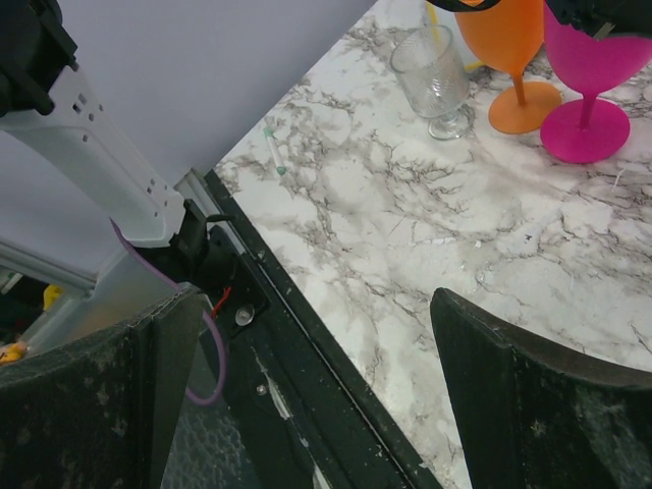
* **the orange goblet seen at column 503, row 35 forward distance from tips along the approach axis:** 27.5 cm
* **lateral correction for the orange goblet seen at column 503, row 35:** Right
